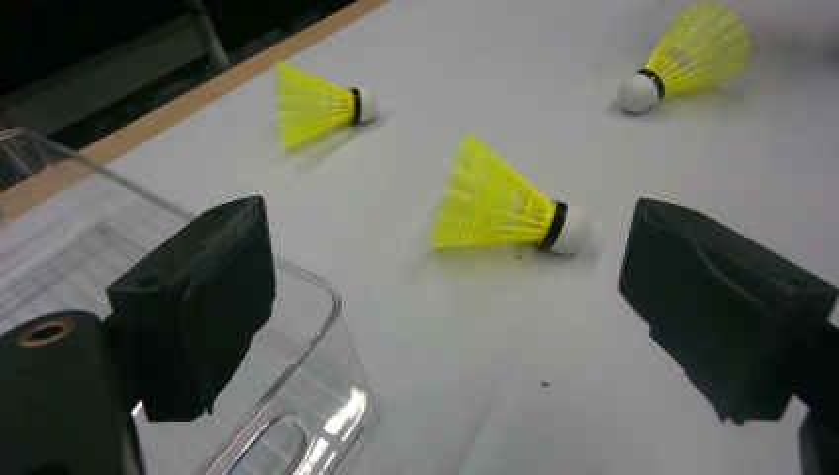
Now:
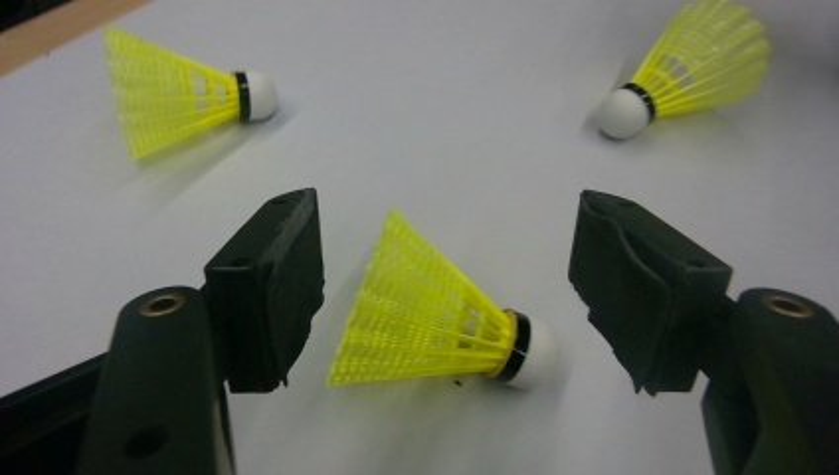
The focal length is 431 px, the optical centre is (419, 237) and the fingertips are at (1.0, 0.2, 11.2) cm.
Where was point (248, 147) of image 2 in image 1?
[357, 140]
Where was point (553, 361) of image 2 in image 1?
[585, 235]
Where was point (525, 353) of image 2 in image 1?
[562, 225]
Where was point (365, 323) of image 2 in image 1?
[449, 208]
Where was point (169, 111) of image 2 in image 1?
[311, 110]
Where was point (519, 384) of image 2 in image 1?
[560, 249]
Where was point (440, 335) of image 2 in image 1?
[503, 213]
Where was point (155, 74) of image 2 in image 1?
[305, 86]
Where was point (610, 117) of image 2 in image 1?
[628, 95]
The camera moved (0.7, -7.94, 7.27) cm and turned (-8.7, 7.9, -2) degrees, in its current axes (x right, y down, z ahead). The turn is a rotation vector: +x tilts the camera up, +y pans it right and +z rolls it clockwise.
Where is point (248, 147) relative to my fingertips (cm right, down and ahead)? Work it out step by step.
Same point in image 1: (357, 140)
Lens distortion: small
Corrected for the turn = (357, 140) rotated by (8.7, -7.9, 2) degrees = (295, 61)
Disparity in y = 61 - 147 = -86 px
Pixels from centre = 61 - 237 = -176 px
Depth = (focal length * move down - pixels from centre * move ahead) / disparity = (431 * (-7.94) - (-176) * 7.27) / (-86) = (-3422.14 - (-1279.52)) / (-86) = -2142.62 / (-86) = 24.9 cm
Right of the camera = (x - centre x) * depth / focal length = (248 - 419) * 24.9 / 431 = -9.9 cm
Down from the camera = (y - centre y) * depth / focal length = (147 - 237) * 24.9 / 431 = -5.2 cm
From the fingertips = (right, down, depth) - fingertips = (-9.9, -5.2, 24.9) - (1.0, 0.2, 11.2) = (-10.9, -5.4, 13.7) cm
Is that point where the fingertips would close? no
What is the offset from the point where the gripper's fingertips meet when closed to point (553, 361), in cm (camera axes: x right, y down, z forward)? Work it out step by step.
Same point in image 1: (585, 235)
Lens distortion: small
Corrected for the turn = (585, 235) rotated by (8.7, -7.9, 2) degrees = (522, 175)
Disparity in y = 175 - 361 = -186 px
Pixels from centre = 175 - 237 = -62 px
Depth = (focal length * move down - pixels from centre * move ahead) / disparity = (431 * (-7.94) - (-62) * 7.27) / (-186) = (-3422.14 - (-450.74)) / (-186) = -2971.4 / (-186) = 16.0 cm
Right of the camera = (x - centre x) * depth / focal length = (553 - 419) * 16.0 / 431 = 5.0 cm
Down from the camera = (y - centre y) * depth / focal length = (361 - 237) * 16.0 / 431 = 4.6 cm
From the fingertips = (right, down, depth) - fingertips = (5.0, 4.6, 16.0) - (1.0, 0.2, 11.2) = (4.0, 4.4, 4.8) cm
Is that point where the fingertips would close? no
